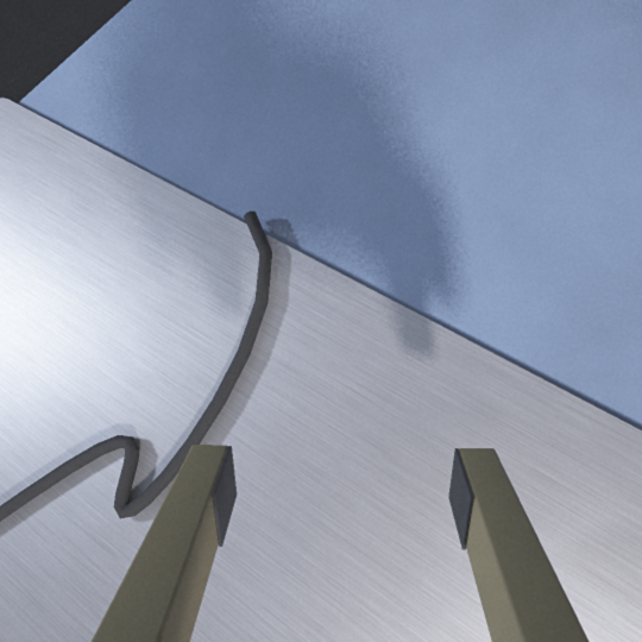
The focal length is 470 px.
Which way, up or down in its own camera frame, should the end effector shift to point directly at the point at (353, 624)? Down.
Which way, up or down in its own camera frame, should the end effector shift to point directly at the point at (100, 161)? Up.
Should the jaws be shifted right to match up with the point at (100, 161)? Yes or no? No.
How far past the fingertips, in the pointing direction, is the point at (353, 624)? 0.3 inches.
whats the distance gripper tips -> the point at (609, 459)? 3.4 inches.
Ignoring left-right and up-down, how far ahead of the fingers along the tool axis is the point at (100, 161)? 4.9 inches.
